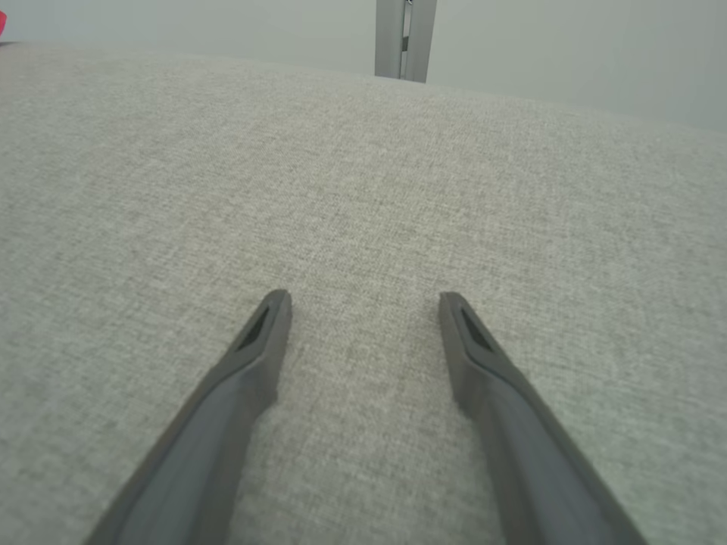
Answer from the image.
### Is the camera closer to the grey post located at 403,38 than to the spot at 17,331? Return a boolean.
false

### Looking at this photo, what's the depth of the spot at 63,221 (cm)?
~12.5 cm

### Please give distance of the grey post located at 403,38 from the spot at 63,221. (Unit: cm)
~51.5 cm

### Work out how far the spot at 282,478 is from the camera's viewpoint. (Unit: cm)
~7.4 cm

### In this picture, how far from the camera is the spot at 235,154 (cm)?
~15.9 cm

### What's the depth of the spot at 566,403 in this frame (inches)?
~3.3 in

